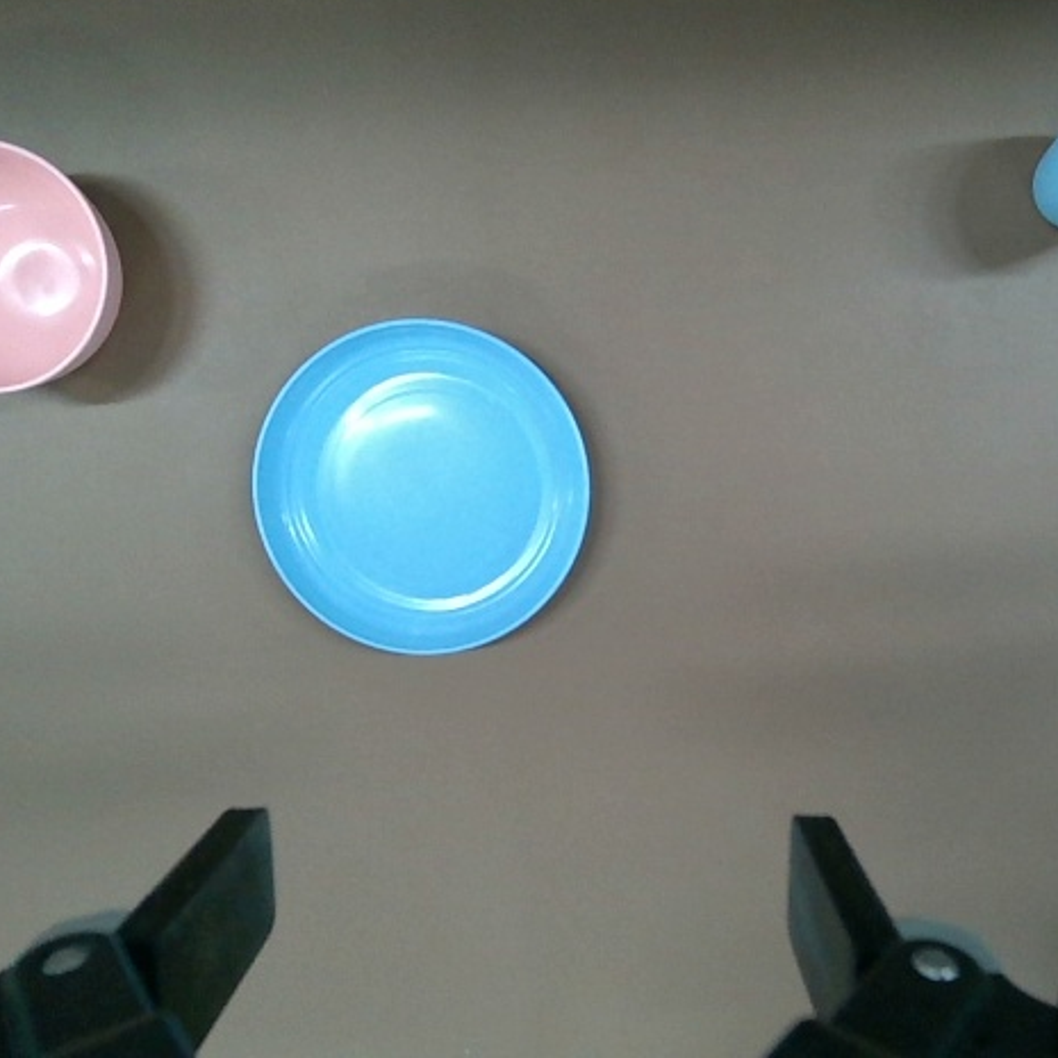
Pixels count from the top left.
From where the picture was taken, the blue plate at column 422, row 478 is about 54.0 centimeters away.
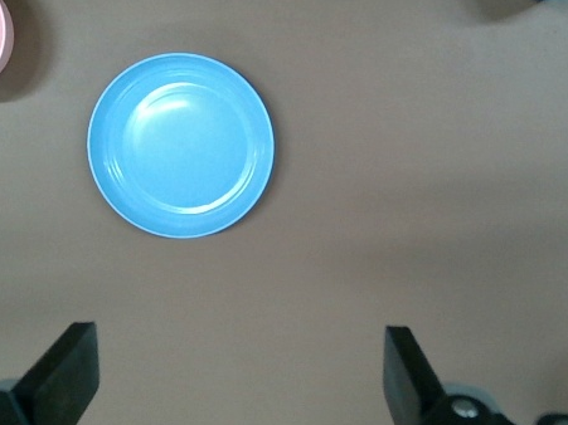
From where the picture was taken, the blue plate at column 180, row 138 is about 54.0 centimeters away.
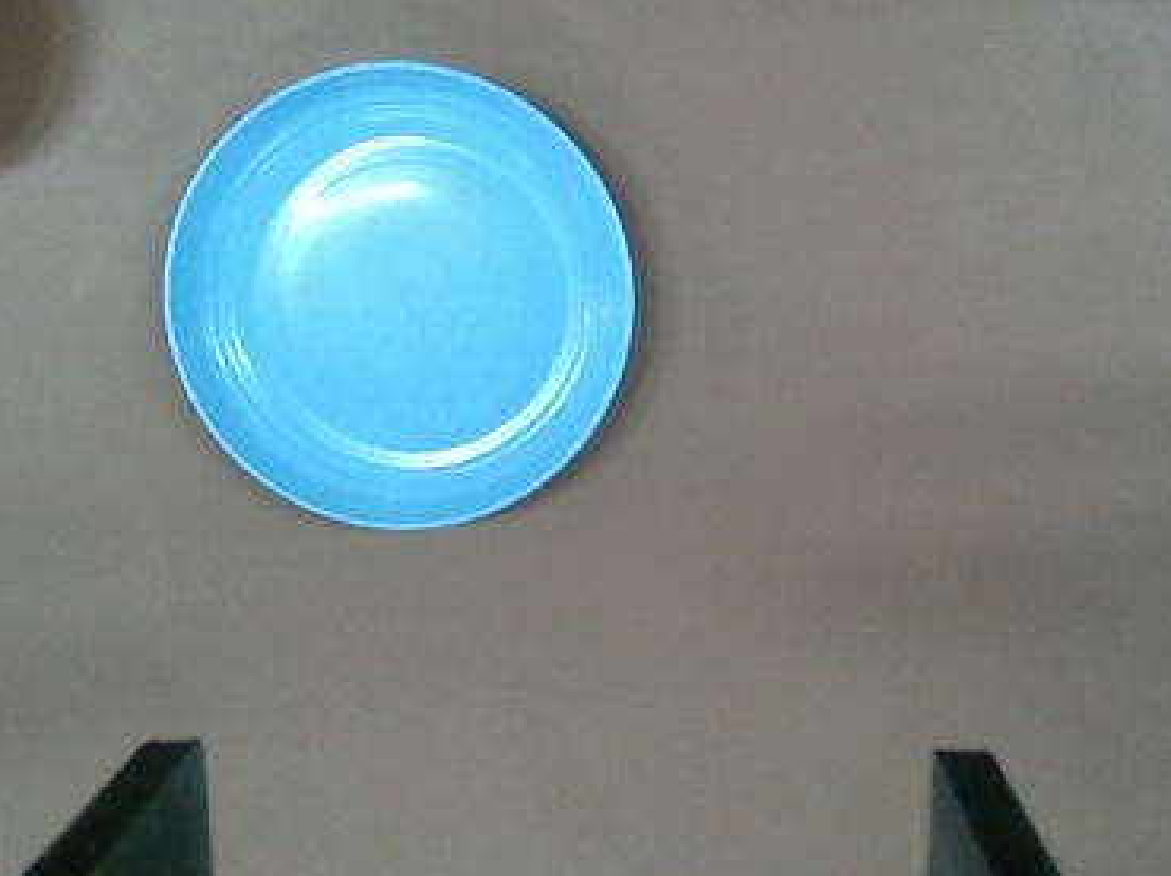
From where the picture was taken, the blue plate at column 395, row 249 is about 53.8 centimeters away.
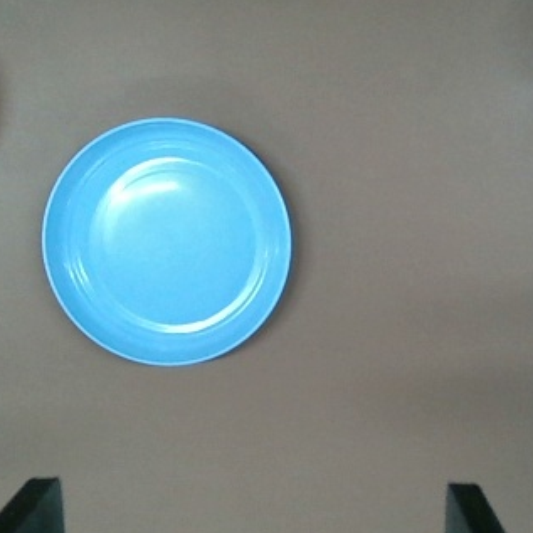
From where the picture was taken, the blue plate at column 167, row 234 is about 54.0 centimeters away.
